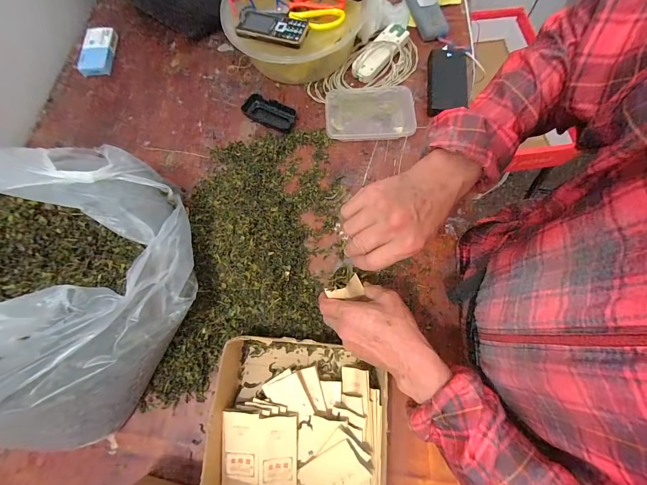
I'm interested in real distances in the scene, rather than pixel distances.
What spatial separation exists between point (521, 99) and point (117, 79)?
760 millimetres

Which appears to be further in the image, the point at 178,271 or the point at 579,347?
the point at 178,271

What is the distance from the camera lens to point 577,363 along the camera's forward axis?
0.23 m

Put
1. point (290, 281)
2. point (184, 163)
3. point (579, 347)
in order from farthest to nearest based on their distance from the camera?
1. point (184, 163)
2. point (290, 281)
3. point (579, 347)

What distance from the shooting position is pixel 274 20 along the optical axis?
0.53 metres

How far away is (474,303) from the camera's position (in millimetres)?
376

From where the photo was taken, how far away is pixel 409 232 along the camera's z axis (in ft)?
0.89

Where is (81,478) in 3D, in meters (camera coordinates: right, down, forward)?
(-0.352, 0.343, 0.423)

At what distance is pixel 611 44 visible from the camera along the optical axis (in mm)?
254

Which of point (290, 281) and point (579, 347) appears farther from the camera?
point (290, 281)

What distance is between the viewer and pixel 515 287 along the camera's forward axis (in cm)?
29.8

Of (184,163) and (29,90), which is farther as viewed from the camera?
(29,90)

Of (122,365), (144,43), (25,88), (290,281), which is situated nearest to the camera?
(122,365)

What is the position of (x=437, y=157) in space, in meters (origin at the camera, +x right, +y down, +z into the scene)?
(0.119, -0.089, 0.303)

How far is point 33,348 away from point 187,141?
0.42 m

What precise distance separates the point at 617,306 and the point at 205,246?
1.563 ft

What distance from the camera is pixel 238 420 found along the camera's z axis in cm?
40.2

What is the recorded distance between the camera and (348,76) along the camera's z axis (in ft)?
2.06

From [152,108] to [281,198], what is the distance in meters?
0.35

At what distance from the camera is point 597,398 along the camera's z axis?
8.47 inches

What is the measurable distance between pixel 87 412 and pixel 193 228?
283 millimetres

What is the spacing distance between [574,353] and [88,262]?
0.53 metres

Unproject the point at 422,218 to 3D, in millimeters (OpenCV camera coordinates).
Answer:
(94, -23, 278)
